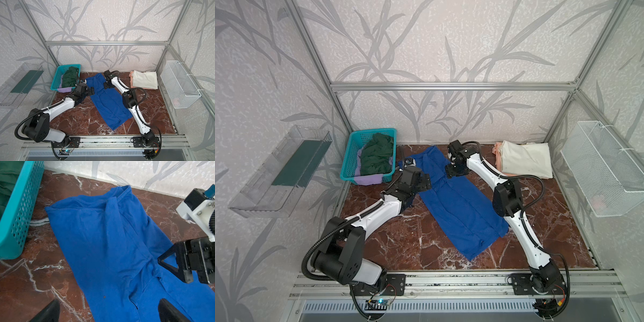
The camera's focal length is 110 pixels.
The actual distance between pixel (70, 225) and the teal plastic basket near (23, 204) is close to 9 cm.
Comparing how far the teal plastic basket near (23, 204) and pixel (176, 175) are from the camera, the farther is pixel (176, 175).
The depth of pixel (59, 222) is 26 cm.
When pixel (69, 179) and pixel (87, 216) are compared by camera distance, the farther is pixel (69, 179).
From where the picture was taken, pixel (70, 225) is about 26 cm away.
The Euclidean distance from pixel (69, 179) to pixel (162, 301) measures 38 cm.
